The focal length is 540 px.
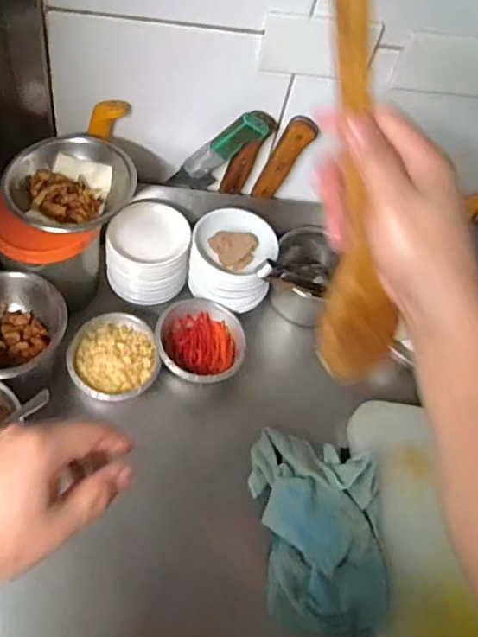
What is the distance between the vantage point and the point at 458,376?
1.197 feet

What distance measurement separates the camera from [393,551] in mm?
607

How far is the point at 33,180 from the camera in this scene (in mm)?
611

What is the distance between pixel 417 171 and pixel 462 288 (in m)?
0.07

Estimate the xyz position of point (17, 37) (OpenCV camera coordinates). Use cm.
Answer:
(-26.1, -33.1, 55.0)

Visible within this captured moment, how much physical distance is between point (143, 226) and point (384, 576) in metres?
0.46

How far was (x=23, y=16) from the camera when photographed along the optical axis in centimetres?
53.2

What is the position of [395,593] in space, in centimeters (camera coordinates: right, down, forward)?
(13.7, 25.1, 59.4)

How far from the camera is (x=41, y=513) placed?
332 mm

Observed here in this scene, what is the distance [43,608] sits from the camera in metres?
0.55

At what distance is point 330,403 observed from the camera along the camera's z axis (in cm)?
75.3

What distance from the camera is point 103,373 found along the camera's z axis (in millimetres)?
653

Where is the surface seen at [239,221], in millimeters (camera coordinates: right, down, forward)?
(-8, -140, 733)

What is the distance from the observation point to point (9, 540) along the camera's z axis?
12.54 inches

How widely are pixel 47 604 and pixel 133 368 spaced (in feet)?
0.83

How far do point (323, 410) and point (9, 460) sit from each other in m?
0.49

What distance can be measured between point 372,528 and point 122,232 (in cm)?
43.5
